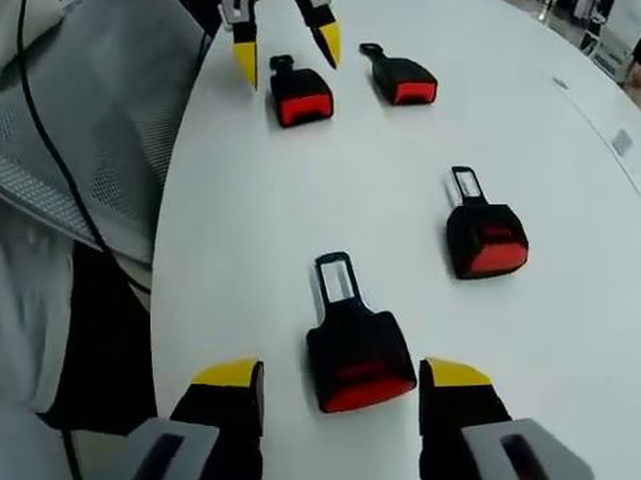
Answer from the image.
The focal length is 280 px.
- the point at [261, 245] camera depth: 7 inches
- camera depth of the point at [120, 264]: 7 inches
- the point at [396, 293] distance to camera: 7 inches
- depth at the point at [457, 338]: 6 inches
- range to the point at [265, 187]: 8 inches
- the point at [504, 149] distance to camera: 9 inches
